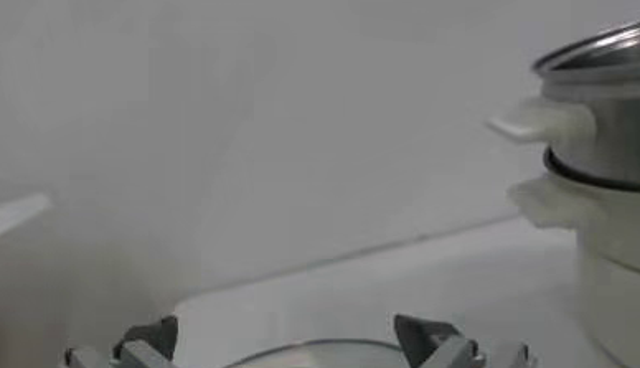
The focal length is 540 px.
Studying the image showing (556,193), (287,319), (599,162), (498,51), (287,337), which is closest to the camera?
(599,162)

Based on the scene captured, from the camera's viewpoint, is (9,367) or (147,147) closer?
(147,147)

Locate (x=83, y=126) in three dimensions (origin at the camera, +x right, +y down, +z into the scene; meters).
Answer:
(-0.322, -0.079, 0.708)

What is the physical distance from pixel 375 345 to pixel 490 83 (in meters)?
0.365

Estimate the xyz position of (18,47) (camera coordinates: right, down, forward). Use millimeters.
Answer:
(-402, -183, 685)

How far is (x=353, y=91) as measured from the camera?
27.48 inches

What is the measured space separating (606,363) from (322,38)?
46.0 centimetres

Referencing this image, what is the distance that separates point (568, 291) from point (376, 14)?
377 mm

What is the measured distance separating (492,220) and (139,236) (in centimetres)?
48.0

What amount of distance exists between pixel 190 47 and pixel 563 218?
1.619 feet

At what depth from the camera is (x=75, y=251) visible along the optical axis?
74.7 centimetres

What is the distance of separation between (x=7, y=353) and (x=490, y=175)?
0.756 metres

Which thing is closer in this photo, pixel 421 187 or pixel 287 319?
pixel 287 319

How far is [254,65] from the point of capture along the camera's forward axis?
0.690 m

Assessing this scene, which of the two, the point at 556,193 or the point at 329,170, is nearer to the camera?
the point at 556,193

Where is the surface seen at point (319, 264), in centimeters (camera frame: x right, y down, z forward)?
(-0.3, 11.1, 74.8)

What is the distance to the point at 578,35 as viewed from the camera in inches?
26.87

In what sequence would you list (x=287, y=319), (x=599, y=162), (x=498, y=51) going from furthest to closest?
(x=498, y=51)
(x=287, y=319)
(x=599, y=162)

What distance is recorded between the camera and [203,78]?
694mm

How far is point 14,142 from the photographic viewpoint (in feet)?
2.342

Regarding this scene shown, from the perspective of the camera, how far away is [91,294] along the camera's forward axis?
76.2 centimetres

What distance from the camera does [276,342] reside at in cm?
57.0

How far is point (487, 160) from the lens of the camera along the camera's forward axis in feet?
2.357
